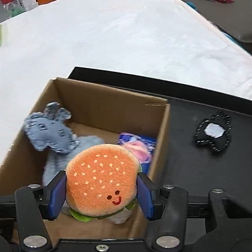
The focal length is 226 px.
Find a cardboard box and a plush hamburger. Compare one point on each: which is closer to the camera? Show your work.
Cardboard box: pixel (111, 95), depth ≈ 27.1 cm
Plush hamburger: pixel (102, 180), depth ≈ 12.9 cm
Comparison: 12.9 < 27.1
Answer: plush hamburger
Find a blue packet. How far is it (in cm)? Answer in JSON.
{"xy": [142, 147], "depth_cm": 29.2}
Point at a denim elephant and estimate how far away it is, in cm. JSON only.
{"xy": [49, 134], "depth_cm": 24.4}
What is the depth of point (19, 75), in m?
0.474
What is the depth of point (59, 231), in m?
0.263
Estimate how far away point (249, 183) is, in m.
0.267
